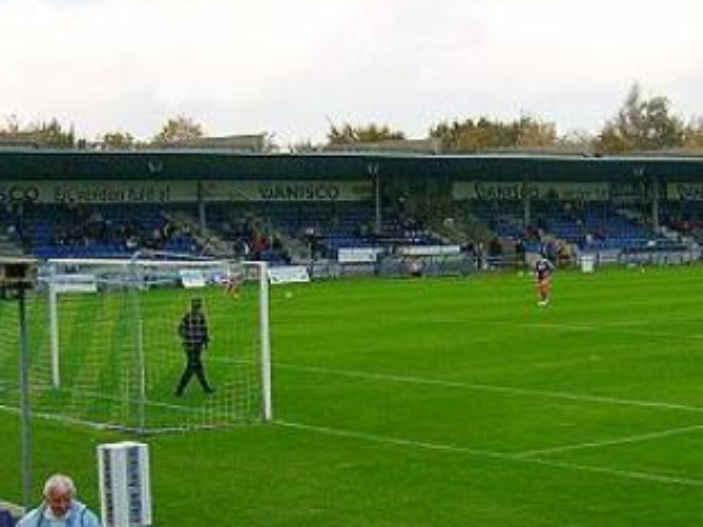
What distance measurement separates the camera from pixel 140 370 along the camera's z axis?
25.4 m

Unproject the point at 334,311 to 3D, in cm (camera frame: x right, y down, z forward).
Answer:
(-55, 160, 5094)

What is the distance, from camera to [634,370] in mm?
30947

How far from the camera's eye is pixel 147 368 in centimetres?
3485

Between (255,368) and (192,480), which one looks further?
(255,368)

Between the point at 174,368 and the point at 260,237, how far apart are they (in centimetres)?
4469

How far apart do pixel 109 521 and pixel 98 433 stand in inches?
322

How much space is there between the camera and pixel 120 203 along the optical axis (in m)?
80.8

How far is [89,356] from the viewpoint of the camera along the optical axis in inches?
1417

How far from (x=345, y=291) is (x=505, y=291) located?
23.2 feet

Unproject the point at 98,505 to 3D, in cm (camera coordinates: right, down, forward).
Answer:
(-310, 297, 1913)

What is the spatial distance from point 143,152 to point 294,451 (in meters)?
52.7

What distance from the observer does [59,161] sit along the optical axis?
241 ft

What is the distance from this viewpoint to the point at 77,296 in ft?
154

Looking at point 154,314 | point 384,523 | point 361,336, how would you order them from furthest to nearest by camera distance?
point 154,314 > point 361,336 > point 384,523

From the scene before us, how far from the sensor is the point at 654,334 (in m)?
39.0

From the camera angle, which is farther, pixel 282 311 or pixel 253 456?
pixel 282 311

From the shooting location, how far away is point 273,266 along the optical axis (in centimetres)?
7449

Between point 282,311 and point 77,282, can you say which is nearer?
point 77,282

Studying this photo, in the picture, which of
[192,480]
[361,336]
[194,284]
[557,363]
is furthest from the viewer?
[194,284]

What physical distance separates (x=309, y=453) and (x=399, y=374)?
31.6 ft

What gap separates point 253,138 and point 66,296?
33.7 m

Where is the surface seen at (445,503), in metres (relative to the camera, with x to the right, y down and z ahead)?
(1.10, 2.83, 18.10)
